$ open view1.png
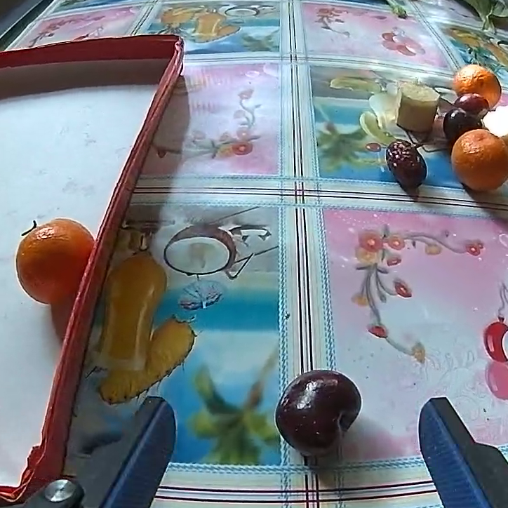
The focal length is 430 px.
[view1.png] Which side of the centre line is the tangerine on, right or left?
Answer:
left
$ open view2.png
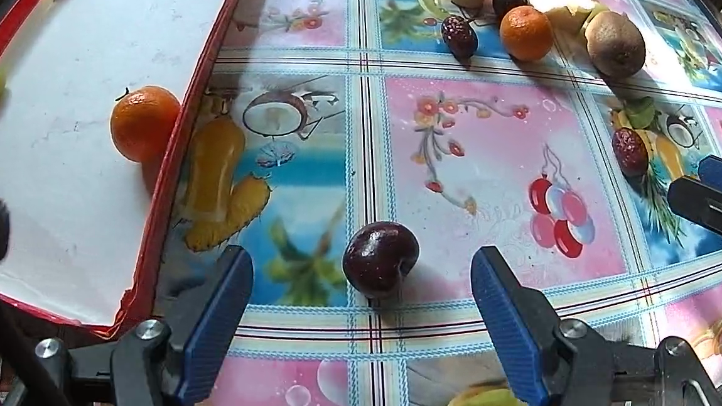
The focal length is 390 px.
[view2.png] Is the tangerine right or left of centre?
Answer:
left
